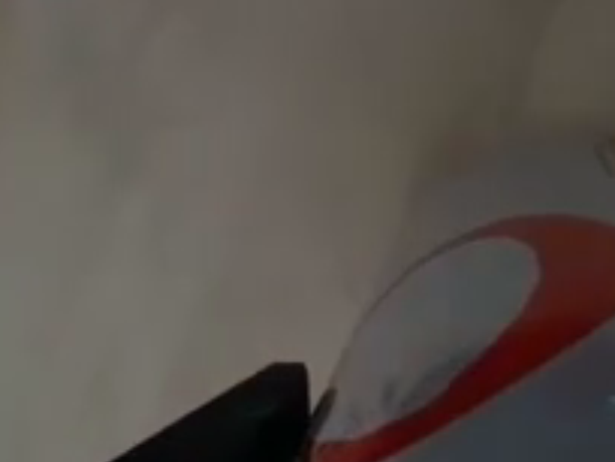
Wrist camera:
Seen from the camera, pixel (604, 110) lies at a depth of 169 mm.
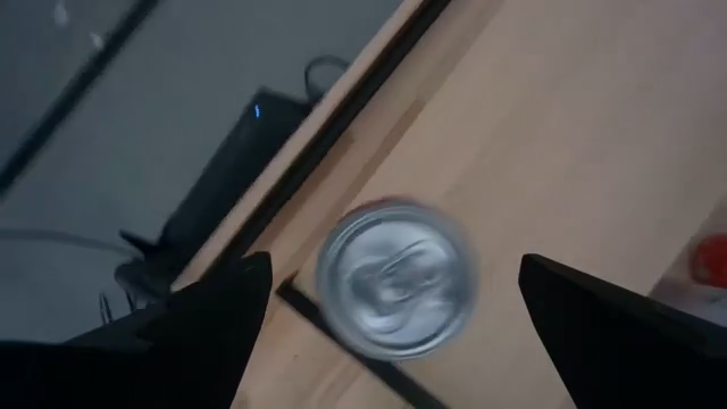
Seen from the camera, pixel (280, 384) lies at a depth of 396 mm.
